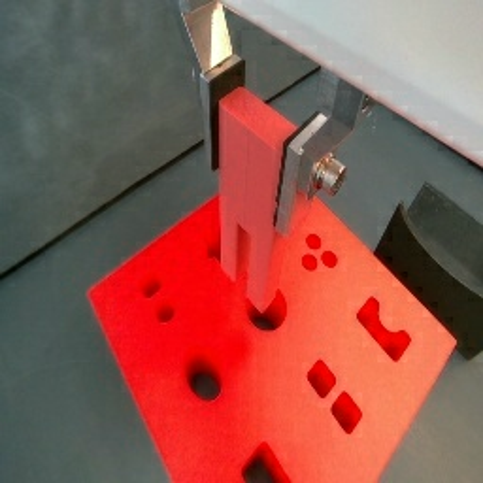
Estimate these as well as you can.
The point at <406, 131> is 0 cm above the table.
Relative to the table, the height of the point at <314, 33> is 24 cm.
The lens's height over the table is 28 cm.
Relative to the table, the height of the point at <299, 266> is 5 cm.
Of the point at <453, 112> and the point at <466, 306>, the point at <466, 306> is lower.
